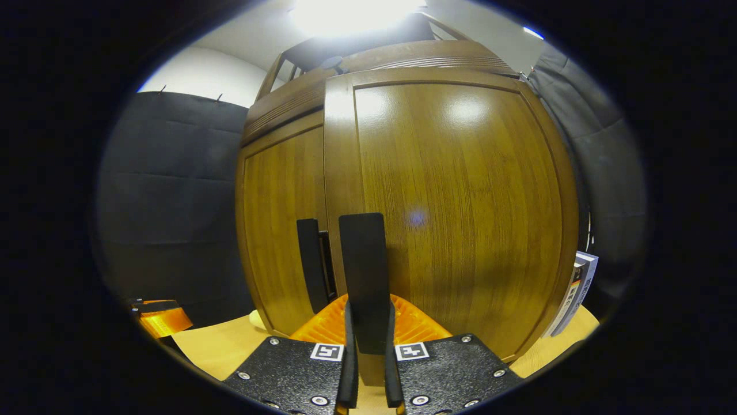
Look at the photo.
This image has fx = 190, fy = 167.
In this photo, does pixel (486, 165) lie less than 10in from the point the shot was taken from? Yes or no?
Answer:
yes
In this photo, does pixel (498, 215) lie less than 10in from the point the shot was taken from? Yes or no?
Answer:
yes
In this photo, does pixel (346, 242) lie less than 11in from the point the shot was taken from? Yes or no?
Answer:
yes
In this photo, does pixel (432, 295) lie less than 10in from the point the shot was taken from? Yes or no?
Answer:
yes
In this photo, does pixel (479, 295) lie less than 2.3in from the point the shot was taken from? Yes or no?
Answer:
no
